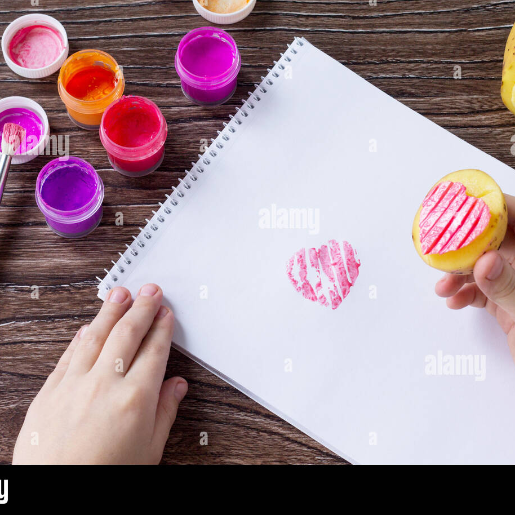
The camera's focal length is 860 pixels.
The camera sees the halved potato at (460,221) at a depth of 18 inches.
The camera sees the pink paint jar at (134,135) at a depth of 21 inches.
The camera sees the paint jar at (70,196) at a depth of 20 inches.
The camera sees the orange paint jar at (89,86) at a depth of 21 inches.
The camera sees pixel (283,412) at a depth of 20 inches.
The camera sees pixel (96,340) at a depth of 19 inches.
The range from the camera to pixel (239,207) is 21 inches.
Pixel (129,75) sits 22 inches from the camera.
